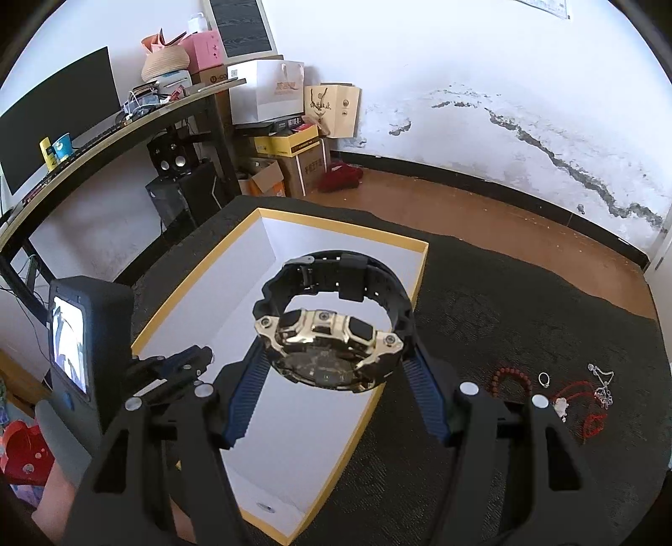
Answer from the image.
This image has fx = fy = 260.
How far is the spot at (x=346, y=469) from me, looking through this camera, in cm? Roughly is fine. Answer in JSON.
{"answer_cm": 21}

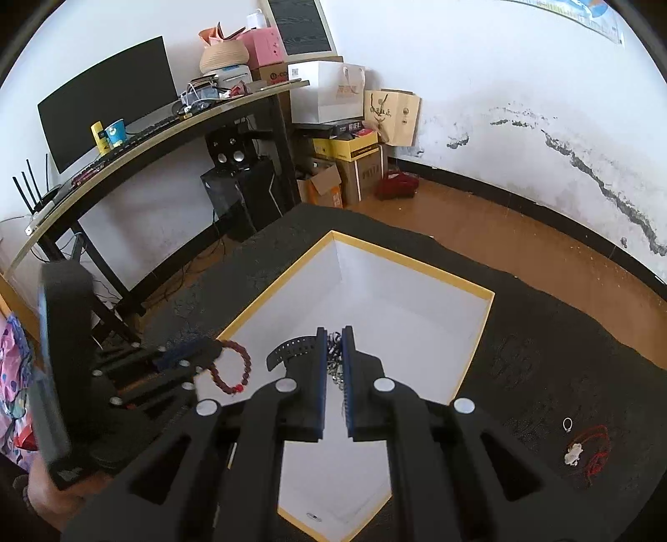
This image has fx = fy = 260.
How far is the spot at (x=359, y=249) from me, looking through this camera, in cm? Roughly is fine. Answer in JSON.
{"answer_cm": 35}

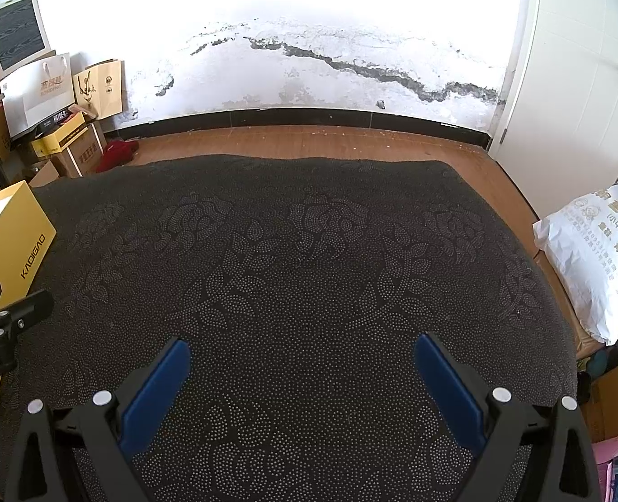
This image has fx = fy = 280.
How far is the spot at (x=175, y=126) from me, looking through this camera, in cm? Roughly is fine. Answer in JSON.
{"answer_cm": 141}

